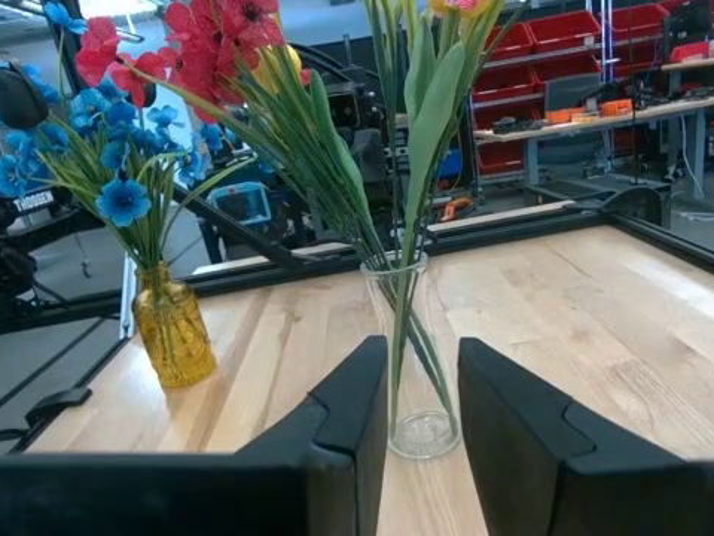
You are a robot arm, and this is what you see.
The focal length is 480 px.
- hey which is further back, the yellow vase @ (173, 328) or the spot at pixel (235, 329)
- The spot at pixel (235, 329)
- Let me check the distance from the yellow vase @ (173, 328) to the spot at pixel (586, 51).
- 4.106 meters
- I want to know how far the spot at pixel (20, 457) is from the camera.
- 0.036 meters
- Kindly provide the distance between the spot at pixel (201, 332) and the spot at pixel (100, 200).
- 0.198 meters
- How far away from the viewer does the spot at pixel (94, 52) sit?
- 0.276 meters
